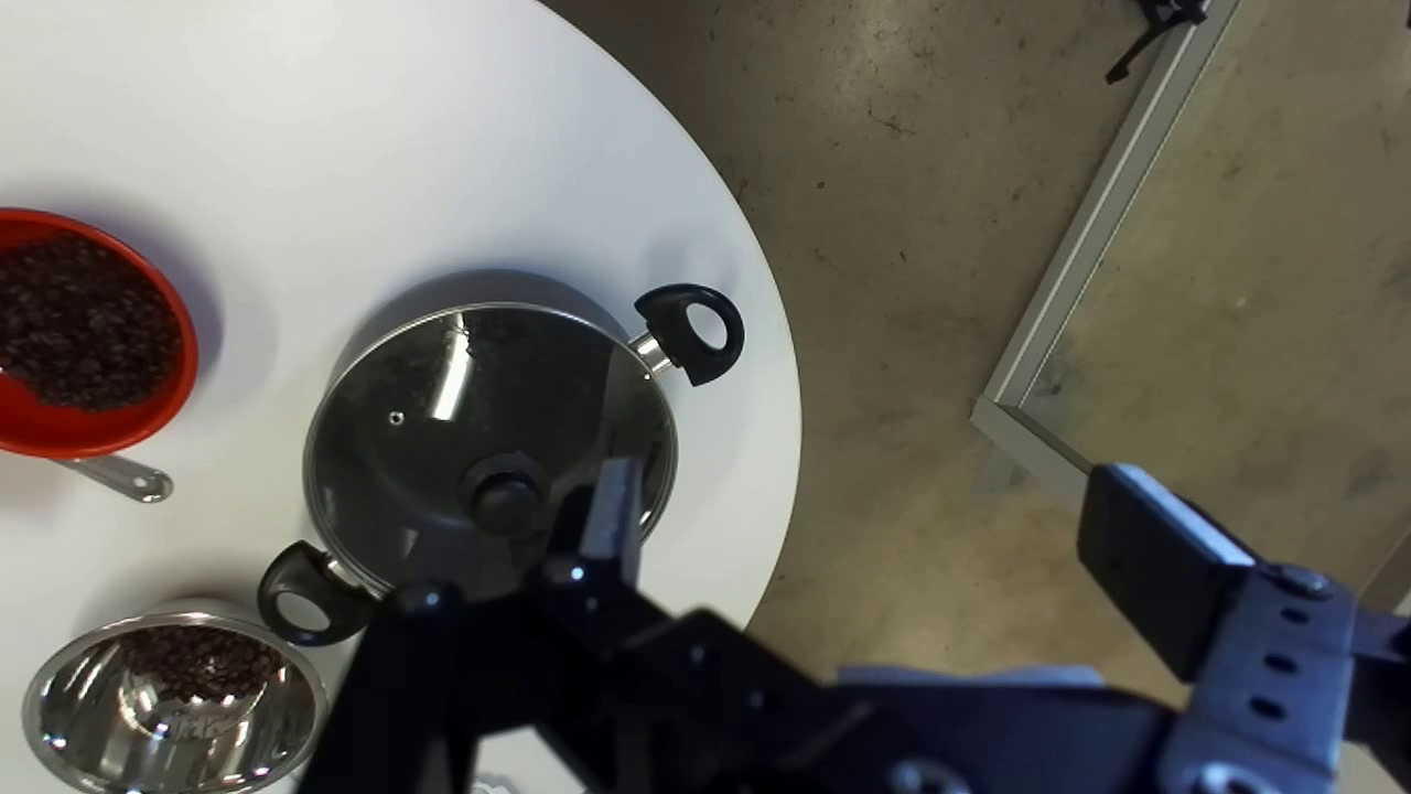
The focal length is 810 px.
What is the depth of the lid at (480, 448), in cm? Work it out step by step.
Physical size ≈ 23.9 cm
Edge pixels: (315, 518), (652, 377)
Apparent size = √((652 − 315)² + (518 − 377)²) = 365 px
Distance from the camera = focal length × physical size ÷ apparent size = 810 × 23.9 ÷ 365 = 53.0 cm
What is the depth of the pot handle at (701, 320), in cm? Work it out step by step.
Physical size ≈ 5.7 cm
Edge pixels: (661, 350), (728, 300)
Apparent size = √((728 − 661)² + (350 − 300)²) = 84 px
Distance from the camera = focal length × physical size ÷ apparent size = 810 × 5.7 ÷ 84 = 55.0 cm
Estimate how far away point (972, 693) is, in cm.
9.6
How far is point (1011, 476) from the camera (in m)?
1.939
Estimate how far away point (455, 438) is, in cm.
52.5
